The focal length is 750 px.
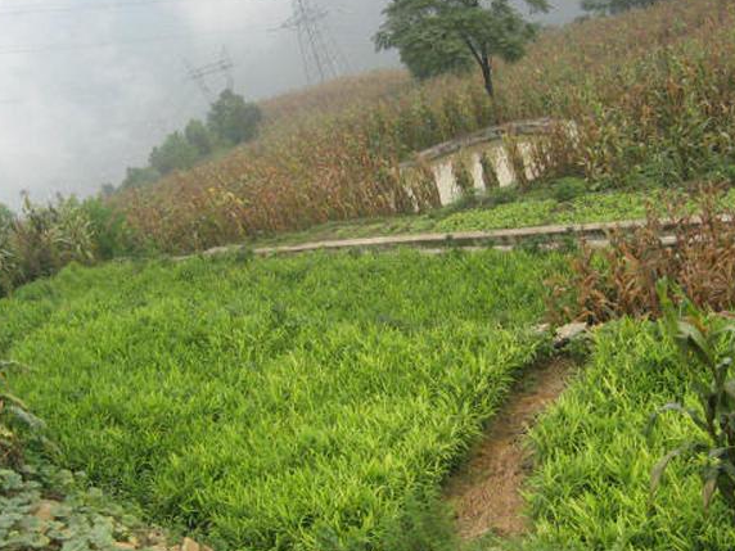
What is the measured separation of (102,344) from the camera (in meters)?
6.64

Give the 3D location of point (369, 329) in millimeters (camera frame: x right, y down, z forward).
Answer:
(16, 433, 5980)

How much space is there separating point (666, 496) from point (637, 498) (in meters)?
0.12

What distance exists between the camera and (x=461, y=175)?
35.6 feet

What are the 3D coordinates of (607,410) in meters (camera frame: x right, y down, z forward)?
(1.33, 0.75, 4.12)

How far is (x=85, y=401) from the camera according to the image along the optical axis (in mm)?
5357

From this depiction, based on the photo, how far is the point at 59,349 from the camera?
675 centimetres

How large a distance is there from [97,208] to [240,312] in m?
7.27

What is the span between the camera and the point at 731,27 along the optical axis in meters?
16.9

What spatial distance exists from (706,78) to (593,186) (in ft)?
9.14

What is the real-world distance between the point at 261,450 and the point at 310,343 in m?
1.73

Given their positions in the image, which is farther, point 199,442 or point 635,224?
point 635,224

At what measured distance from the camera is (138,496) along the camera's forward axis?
4.30 metres

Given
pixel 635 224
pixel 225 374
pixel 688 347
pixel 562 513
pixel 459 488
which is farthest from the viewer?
pixel 635 224

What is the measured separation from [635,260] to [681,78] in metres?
6.61

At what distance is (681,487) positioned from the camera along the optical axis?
10.3 ft

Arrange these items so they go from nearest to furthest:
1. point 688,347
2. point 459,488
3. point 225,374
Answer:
point 688,347
point 459,488
point 225,374

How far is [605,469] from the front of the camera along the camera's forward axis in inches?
139

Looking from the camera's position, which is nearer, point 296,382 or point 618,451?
point 618,451

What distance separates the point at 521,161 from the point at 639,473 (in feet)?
24.3

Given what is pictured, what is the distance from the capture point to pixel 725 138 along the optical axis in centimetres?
883

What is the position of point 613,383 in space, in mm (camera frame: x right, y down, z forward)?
(1436, 630, 4322)

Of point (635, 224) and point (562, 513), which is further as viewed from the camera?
point (635, 224)
